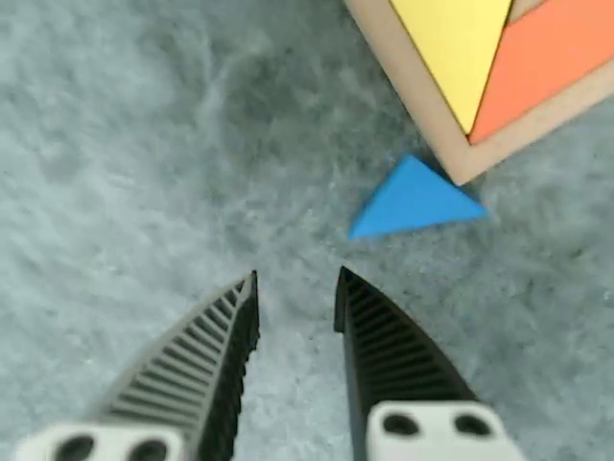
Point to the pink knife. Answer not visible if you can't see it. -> not visible
